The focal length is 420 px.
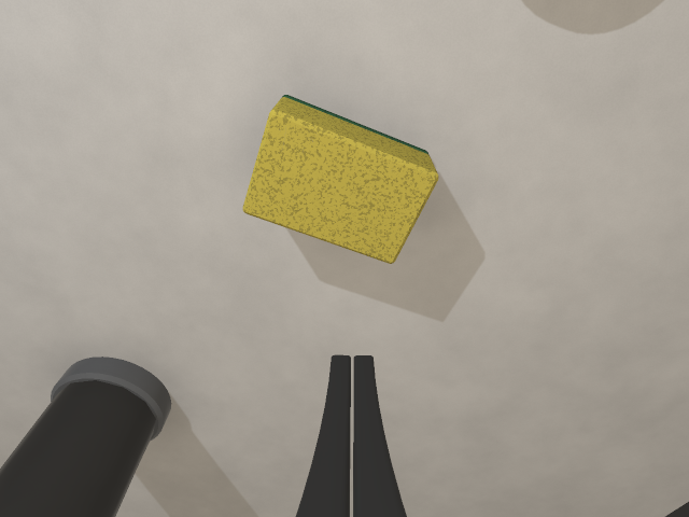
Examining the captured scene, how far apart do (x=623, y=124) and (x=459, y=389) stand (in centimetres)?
22.0

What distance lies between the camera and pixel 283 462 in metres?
0.403

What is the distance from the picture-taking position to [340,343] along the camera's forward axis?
322 millimetres

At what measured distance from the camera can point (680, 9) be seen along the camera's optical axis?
8.05 inches

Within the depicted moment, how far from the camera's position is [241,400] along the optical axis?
359 mm

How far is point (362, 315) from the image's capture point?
30.8cm

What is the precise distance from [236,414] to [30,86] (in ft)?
0.912

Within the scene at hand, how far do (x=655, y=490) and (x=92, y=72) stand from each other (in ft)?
1.874

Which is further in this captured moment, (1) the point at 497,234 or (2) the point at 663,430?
(2) the point at 663,430

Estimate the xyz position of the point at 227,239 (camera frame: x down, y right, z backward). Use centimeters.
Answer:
(-1.2, -7.7, -27.8)

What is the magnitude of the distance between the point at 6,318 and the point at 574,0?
1.374 ft

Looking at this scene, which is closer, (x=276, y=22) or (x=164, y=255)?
(x=276, y=22)

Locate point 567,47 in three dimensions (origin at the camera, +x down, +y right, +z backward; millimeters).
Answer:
(-107, 113, -215)

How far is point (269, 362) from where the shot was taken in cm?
33.5

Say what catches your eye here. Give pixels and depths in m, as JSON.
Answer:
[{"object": "sponge", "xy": [338, 180], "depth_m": 0.212}]

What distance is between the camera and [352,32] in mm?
214

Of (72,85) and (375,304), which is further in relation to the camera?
(375,304)

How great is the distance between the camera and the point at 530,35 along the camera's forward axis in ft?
0.696
